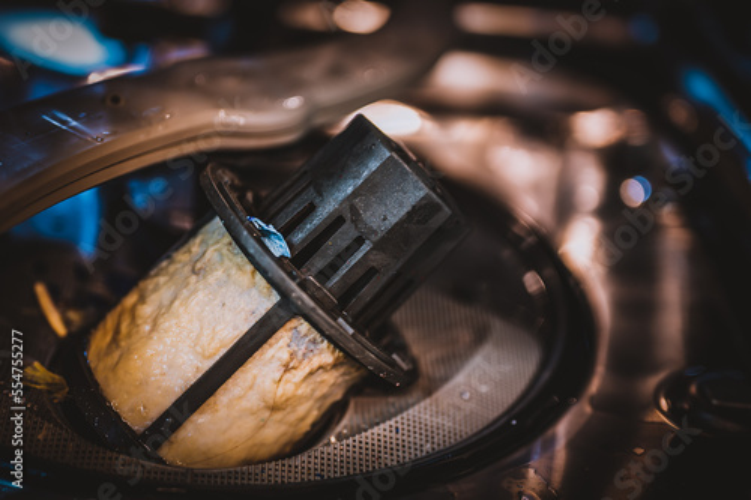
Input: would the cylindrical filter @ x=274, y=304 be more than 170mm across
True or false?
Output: false
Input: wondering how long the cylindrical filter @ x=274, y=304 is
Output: Best guess, 120mm.
